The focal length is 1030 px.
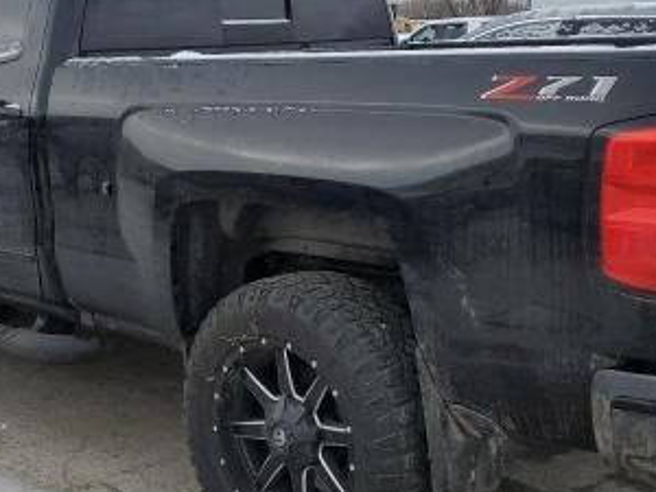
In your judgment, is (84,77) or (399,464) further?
(84,77)

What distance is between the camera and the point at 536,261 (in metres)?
2.34

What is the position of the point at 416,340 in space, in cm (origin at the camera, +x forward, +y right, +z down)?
(269, 23, 24)

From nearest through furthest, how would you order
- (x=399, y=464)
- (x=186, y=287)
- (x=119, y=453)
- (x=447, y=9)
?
1. (x=399, y=464)
2. (x=186, y=287)
3. (x=119, y=453)
4. (x=447, y=9)

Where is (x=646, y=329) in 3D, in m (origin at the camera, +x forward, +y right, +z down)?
(2.23, 0.67, 0.18)

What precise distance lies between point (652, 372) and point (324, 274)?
3.20 feet

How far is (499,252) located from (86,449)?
7.39 ft

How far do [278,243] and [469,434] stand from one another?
801 mm

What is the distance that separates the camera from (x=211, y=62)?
2978mm

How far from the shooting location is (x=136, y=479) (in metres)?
3.76

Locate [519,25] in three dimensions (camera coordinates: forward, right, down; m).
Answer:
(9.44, 1.74, -2.01)

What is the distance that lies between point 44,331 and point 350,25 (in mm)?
1937

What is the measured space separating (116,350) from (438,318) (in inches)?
117

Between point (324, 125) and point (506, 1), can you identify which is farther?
point (506, 1)

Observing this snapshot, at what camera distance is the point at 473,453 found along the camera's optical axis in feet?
8.74

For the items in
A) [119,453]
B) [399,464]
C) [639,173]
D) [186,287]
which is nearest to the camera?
[639,173]

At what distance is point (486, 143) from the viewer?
2.39 m

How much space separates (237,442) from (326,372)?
489mm

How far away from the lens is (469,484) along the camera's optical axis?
2.69 metres

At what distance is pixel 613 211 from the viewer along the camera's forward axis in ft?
7.24

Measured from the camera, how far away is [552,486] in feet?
12.3

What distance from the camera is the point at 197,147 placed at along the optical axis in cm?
298

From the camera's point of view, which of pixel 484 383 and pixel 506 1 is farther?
pixel 506 1
